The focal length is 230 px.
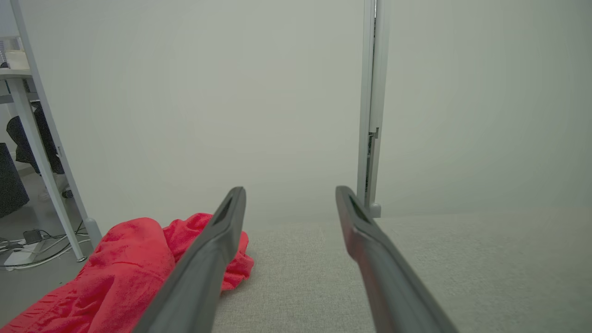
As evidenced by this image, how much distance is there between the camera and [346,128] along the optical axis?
2.299 feet

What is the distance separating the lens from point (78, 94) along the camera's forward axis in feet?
2.091

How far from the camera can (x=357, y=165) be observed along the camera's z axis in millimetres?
743

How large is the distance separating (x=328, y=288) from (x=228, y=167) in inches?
21.37

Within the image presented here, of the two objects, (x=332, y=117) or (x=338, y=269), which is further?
(x=332, y=117)

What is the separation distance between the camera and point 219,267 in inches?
2.85

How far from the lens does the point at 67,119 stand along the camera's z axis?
0.659 metres

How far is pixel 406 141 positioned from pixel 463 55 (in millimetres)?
287

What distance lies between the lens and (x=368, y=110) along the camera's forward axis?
2.249 ft

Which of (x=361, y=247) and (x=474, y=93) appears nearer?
(x=361, y=247)

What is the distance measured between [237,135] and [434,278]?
23.67 inches

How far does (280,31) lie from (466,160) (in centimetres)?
71.7

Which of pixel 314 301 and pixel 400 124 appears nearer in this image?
pixel 314 301

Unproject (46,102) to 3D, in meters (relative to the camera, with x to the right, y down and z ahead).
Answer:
(-0.745, -0.223, 0.637)

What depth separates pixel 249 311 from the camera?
10.11 inches

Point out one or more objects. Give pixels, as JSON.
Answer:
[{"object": "desk leg", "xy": [35, 139]}]

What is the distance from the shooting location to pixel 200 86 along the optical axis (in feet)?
2.118

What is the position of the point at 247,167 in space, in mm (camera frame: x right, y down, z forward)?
(-156, -29, 732)
